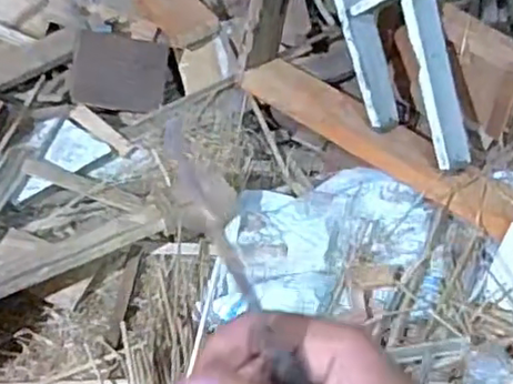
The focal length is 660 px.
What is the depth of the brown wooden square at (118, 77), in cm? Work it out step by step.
Edge pixels: (69, 71), (168, 71)
Real size ≈ 17.6 cm
Size in pixels = 168 - 69 = 99 px
Depth = focal length × real size / size in pixels = 660 × 17.6 / 99 = 117.3 cm
